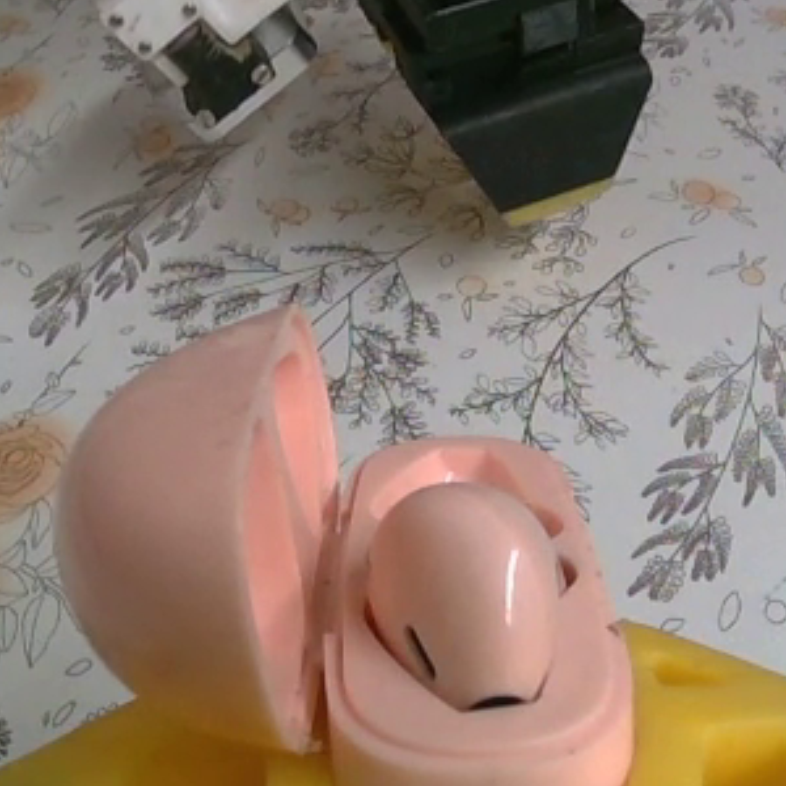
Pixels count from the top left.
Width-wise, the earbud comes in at 12 mm.
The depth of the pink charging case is 57 mm.
